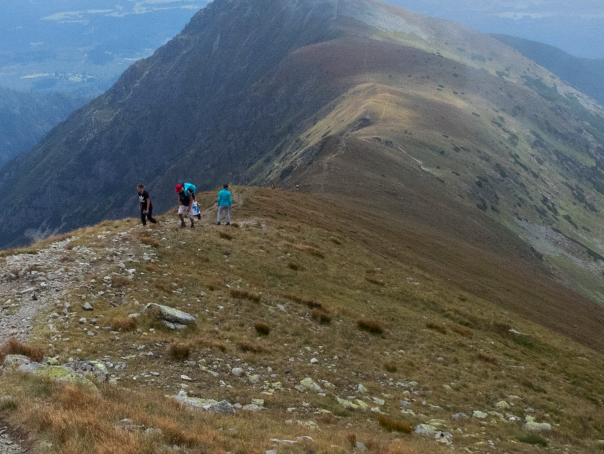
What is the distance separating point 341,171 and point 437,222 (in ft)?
45.0

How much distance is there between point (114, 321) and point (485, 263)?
46.1 m

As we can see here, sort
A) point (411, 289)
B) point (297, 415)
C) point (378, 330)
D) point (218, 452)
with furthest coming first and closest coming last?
point (411, 289), point (378, 330), point (297, 415), point (218, 452)

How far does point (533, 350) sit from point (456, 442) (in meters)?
17.5

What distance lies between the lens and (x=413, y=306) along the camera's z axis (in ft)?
98.8

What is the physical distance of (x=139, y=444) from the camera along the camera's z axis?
7589 millimetres

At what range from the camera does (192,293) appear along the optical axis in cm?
2141

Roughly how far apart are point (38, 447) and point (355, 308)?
19151 mm

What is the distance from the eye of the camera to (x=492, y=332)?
30.9 m

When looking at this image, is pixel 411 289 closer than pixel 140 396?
No

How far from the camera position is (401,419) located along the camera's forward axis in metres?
15.9

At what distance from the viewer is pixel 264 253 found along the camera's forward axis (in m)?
29.6

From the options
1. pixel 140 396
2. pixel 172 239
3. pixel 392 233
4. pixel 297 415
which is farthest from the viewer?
pixel 392 233

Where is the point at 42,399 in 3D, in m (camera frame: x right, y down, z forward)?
(-4.38, 2.90, 9.39)

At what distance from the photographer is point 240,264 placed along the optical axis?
27031 millimetres

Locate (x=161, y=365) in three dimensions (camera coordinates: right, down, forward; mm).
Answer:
(-3573, 3537, 14784)

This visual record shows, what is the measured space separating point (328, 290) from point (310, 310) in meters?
4.32

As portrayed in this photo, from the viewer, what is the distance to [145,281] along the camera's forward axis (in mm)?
21495

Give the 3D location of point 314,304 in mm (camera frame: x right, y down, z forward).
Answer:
(432, 3087, 23792)

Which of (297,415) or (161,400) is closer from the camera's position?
(161,400)

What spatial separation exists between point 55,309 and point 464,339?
17.5 meters

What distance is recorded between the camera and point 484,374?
2290 centimetres

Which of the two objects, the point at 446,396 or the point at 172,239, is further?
the point at 172,239
